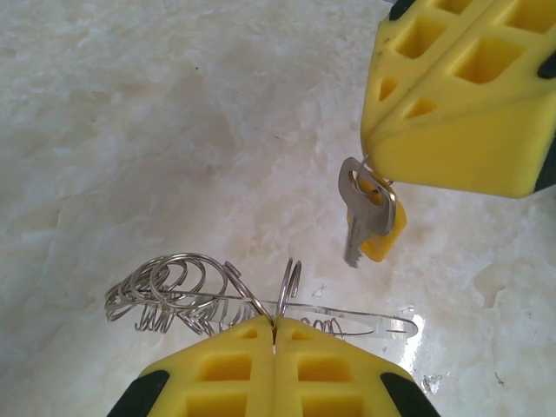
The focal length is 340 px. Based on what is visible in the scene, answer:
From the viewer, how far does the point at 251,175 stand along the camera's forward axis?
0.337 meters

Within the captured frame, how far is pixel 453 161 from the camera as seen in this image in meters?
0.080

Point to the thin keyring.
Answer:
(187, 291)

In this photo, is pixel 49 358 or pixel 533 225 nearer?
pixel 49 358

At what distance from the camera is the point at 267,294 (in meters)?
0.289

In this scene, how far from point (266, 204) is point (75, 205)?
17.1 cm

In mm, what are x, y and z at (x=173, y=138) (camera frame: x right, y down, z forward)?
(-100, -74, 345)

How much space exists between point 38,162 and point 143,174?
0.096 m

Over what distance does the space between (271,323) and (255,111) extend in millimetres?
319

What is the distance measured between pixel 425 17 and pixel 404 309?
0.867 feet

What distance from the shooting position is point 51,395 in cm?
23.8

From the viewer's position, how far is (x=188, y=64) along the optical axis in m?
0.391

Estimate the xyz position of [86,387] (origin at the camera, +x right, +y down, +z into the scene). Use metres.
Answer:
(-0.134, 0.126, 0.243)

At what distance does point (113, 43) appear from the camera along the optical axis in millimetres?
391

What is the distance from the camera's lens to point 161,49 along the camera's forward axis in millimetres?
396

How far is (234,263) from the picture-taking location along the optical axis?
0.974 ft

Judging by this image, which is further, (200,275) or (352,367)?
(200,275)

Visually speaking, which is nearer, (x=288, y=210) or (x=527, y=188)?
(x=527, y=188)
